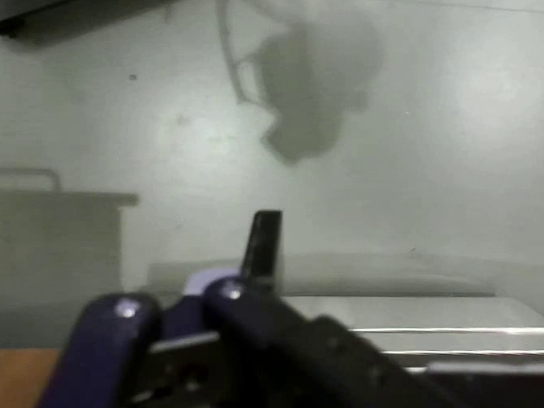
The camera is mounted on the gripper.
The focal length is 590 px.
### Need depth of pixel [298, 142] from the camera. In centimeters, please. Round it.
118 cm

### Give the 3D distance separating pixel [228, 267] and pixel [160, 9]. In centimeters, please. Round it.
52 cm

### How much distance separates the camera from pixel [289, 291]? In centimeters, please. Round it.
123 cm

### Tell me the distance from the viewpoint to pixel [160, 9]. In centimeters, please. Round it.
113 cm

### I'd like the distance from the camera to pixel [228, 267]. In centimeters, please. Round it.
121 cm

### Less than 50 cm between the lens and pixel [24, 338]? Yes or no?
No

